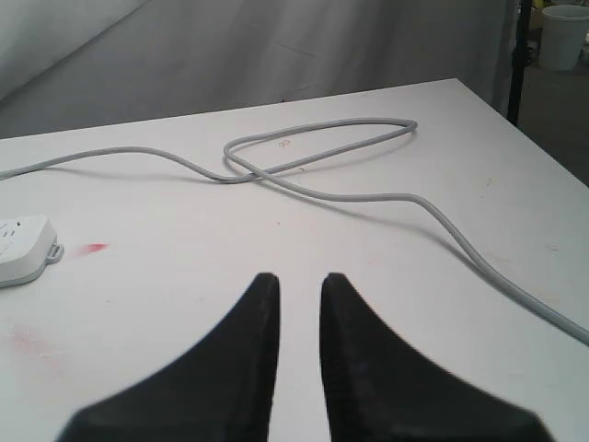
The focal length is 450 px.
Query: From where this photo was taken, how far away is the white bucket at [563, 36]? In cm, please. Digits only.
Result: 247.8
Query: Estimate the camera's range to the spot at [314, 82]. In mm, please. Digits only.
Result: 957
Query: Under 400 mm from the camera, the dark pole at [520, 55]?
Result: Nope
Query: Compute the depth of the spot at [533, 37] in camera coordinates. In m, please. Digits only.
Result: 2.659
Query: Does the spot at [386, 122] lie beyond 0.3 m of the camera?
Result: Yep
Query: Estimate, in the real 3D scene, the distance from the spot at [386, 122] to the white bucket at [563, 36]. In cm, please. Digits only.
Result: 244.6
